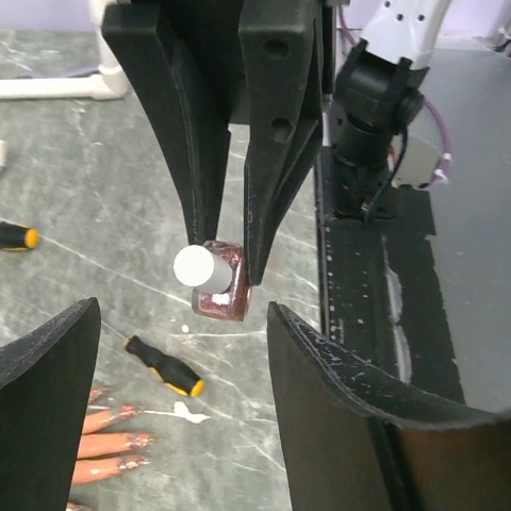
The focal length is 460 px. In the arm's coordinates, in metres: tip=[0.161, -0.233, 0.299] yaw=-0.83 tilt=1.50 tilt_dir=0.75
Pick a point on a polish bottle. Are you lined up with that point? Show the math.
Polish bottle: pixel (211, 270)
Where the gripper would land if lowered vertically: (210, 476)
Error right in the image ≈ 0.010 m
Error up in the image ≈ 0.022 m
Image right, in the arm's axes = (cos(yaw), sin(yaw)) = (cos(-0.83), sin(-0.83)) = (0.675, -0.738)
Image up, in the arm's axes = (-sin(yaw), cos(yaw)) = (0.738, 0.675)
Move = error right × image right + error up × image up = 0.010 × (0.675, -0.738) + 0.022 × (0.738, 0.675) = (0.023, 0.007) m
Target = tip + move = (0.161, -0.233) + (0.023, 0.007) = (0.184, -0.226) m
Length of the move = √(0.023² + 0.007²) = 0.024 m
Lined up (within 0.02 m)? 0.024 ≥ 0.02, so no
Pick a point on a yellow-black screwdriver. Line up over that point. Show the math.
Yellow-black screwdriver: pixel (170, 369)
Where the gripper would land if lowered vertically: (210, 476)
Error right in the image ≈ -0.034 m
Error up in the image ≈ 0.084 m
Image right, in the arm's axes = (cos(yaw), sin(yaw)) = (cos(-0.83), sin(-0.83)) = (0.675, -0.738)
Image up, in the arm's axes = (-sin(yaw), cos(yaw)) = (0.738, 0.675)
Move = error right × image right + error up × image up = -0.034 × (0.675, -0.738) + 0.084 × (0.738, 0.675) = (0.039, 0.082) m
Target = tip + move = (0.161, -0.233) + (0.039, 0.082) = (0.200, -0.151) m
Length of the move = √(0.039² + 0.082²) = 0.091 m
Lined up before moving (within 0.02 m)? 0.091 ≥ 0.02, so no
